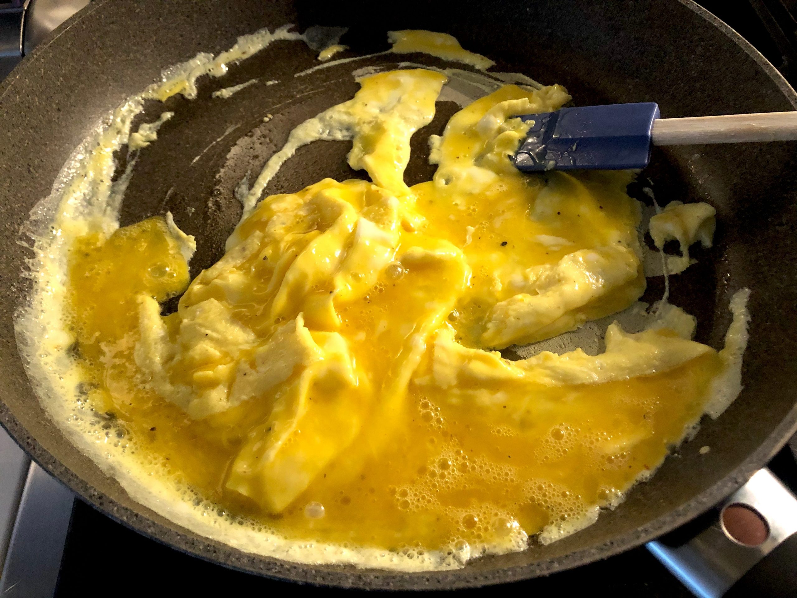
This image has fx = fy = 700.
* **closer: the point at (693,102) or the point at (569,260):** point at (569,260)
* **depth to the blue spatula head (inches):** 11.4
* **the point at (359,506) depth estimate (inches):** 9.2
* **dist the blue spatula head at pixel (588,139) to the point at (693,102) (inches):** 2.5
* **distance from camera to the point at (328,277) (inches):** 10.5
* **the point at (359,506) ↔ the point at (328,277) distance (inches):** 3.3
